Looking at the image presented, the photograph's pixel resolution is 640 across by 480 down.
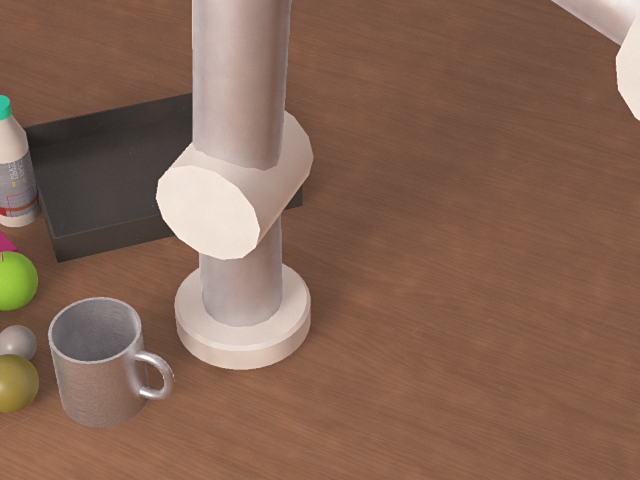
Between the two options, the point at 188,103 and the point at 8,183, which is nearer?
the point at 8,183

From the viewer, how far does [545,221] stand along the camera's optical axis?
142.0 centimetres

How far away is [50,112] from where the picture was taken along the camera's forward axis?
1.571 meters

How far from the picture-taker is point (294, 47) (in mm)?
1686

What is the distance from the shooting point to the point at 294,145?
3.797 ft

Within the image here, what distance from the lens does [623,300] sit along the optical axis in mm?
1325

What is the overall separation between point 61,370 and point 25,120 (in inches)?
19.89

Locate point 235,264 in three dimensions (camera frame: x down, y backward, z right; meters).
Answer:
(0.024, -1.187, -0.081)

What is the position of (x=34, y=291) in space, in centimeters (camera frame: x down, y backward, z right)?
(5.4, -129.8, -30.0)

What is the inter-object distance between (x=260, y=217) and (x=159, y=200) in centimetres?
10.3

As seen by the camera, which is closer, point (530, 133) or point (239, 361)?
point (239, 361)

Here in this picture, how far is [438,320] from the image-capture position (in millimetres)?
1301

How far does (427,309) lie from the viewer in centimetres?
131.3

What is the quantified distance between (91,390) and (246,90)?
0.327m

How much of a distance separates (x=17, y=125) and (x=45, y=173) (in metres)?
0.139

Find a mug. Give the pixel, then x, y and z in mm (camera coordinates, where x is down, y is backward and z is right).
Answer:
[109,379], at (130, -1150, -196)

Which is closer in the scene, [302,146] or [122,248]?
[302,146]

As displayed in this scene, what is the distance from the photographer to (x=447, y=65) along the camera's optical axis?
5.432 feet
